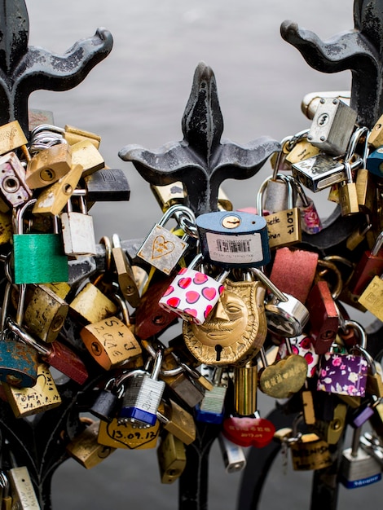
**Edge to edge, how wide is the purple floral padlock at pixel 345,368?**
1.6 inches

**How long do you think the small silver padlock at pixel 142,395 is?**
2.4 inches

**How wide is the blue padlock at pixel 234,239, so I know how far to open the claw?**
2.2 inches

**Need the green padlock at pixel 37,254's length.**
2.3 inches

**What gripper opening do I need for the small silver padlock at pixel 142,395?**
1.4 inches

